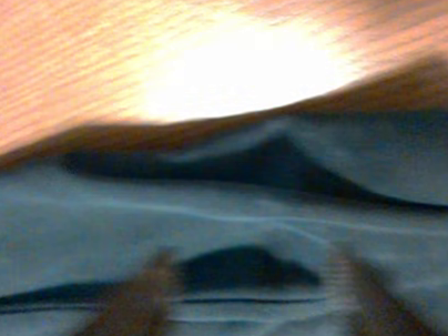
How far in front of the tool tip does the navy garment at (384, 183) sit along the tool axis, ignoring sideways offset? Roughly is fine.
6 cm
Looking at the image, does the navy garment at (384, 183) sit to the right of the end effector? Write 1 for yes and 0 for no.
1
